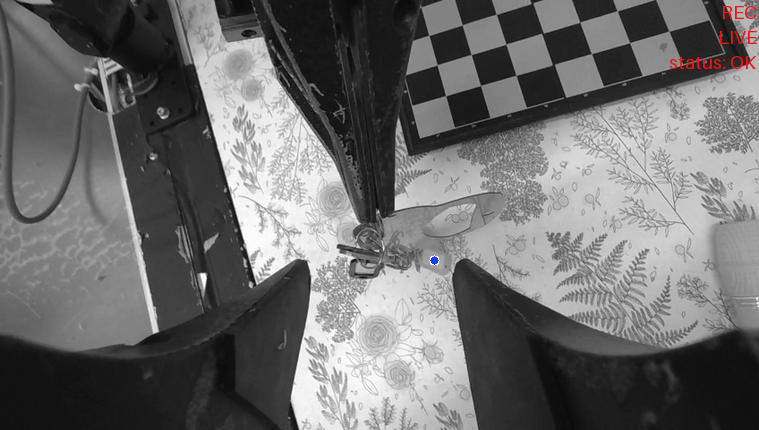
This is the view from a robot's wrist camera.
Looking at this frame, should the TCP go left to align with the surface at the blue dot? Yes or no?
No.
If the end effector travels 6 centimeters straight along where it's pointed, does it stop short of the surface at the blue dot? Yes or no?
Yes.
